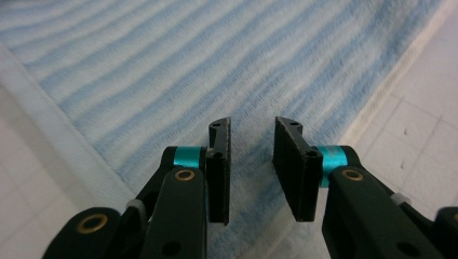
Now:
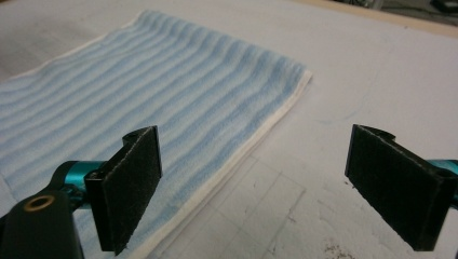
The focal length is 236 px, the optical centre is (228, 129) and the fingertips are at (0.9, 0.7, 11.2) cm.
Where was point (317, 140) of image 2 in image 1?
out of view
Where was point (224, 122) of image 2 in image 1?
[350, 47]
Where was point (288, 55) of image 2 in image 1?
out of view
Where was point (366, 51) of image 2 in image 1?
out of view
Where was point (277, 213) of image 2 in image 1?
[449, 171]
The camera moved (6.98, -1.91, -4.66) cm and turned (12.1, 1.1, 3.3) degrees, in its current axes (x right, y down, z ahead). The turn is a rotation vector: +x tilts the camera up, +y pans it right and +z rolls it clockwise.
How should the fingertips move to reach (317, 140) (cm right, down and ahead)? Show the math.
Match in image 1: out of view, so can't triangulate
Depth by eye ≈ 18.4 cm
Right of the camera = (x - centre x) × depth / focal length = (317 - 228) × 18.4 / 236 = 6.9 cm
Down from the camera = (y - centre y) × depth / focal length = (140 - 129) × 18.4 / 236 = 0.9 cm
Offset = (right, down, depth) - fingertips = (6.9, 0.9, 18.4) - (0.9, 0.7, 11.2) = (6.0, 0.2, 7.2) cm
Between the fingers? no
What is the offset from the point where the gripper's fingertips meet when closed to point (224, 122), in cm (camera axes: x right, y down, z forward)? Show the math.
Match in image 1: (350, 47)
Lens distortion: small
Without the rotation = (350, 47) rotated by (-12.1, -1.1, -3.3) degrees = (335, 94)
Parallax in x = 335 - 224 = 111 px
Pixels from centre = 335 - 228 = 107 px
Depth = (focal length × move right - pixels from centre × move ahead) / parallax = (236 × 6.98 - 107 × (-4.66)) / 111 = (1647.28 - (-498.62)) / 111 = 2145.9 / 111 = 19.3 cm
Right of the camera = (x - centre x) × depth / focal length = (224 - 228) × 19.3 / 236 = -0.3 cm
Down from the camera = (y - centre y) × depth / focal length = (122 - 129) × 19.3 / 236 = -0.6 cm
Offset = (right, down, depth) - fingertips = (-0.3, -0.6, 19.3) - (0.9, 0.7, 11.2) = (-1.2, -1.3, 8.1) cm
Between the fingers? no
